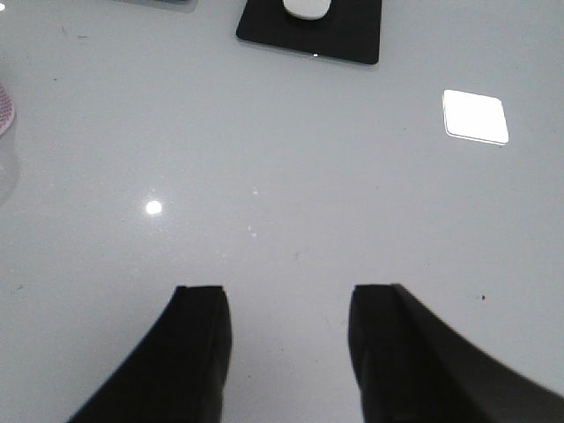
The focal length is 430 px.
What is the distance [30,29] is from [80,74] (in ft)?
0.30

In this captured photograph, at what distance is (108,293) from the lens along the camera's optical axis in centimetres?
31.4

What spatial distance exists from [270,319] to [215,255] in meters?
0.07

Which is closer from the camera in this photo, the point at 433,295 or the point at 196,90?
the point at 433,295

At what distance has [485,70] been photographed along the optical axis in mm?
507

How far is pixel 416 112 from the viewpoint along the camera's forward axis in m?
0.46

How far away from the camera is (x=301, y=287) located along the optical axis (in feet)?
1.09

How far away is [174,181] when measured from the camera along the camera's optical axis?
0.37 meters

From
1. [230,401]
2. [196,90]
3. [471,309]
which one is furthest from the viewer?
[196,90]

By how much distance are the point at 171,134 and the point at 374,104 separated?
0.21m

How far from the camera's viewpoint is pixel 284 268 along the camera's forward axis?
0.34 metres

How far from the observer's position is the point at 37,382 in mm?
278

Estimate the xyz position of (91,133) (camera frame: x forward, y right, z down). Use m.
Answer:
(0.392, -0.169, -0.061)

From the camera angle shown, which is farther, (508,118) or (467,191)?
(508,118)

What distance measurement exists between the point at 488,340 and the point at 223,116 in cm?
29.6

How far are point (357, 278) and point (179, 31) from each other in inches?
13.18

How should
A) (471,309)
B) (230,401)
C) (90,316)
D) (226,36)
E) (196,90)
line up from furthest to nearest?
1. (226,36)
2. (196,90)
3. (471,309)
4. (90,316)
5. (230,401)

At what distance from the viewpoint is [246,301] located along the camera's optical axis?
12.66 inches

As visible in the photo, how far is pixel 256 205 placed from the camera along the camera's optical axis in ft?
1.21

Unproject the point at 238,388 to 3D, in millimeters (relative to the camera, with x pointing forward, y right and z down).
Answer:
(289, -27, 124)

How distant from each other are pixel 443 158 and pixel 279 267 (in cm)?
20.2

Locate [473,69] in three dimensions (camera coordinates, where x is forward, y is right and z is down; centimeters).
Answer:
(50.5, 22.5, -15.3)

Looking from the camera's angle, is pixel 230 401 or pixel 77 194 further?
pixel 77 194
